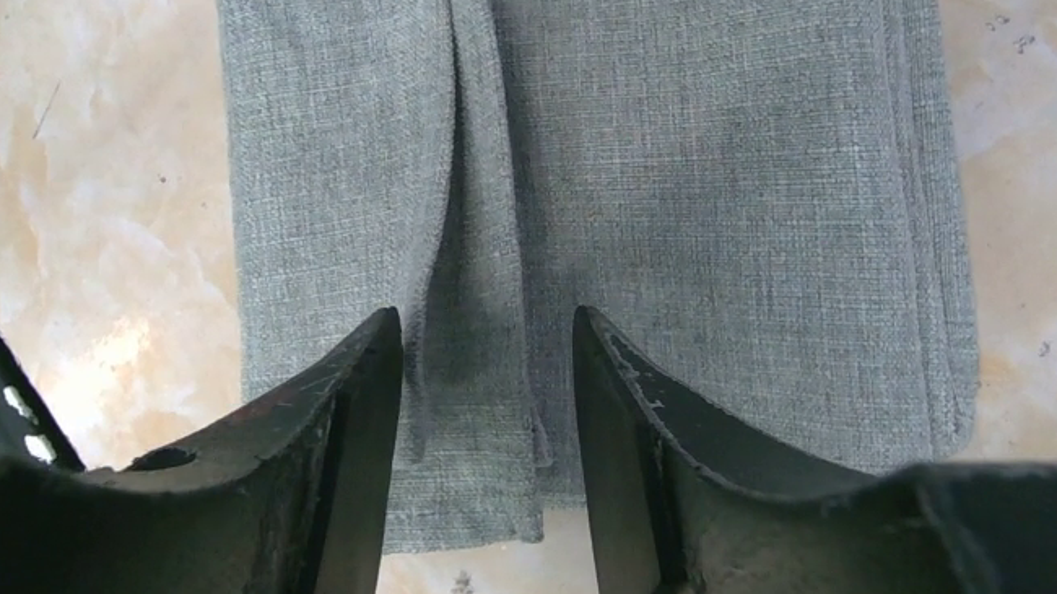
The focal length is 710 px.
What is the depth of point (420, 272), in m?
0.17
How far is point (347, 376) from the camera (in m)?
0.10
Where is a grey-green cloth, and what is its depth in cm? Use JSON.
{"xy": [584, 78], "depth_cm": 17.5}
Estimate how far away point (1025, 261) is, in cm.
15.3
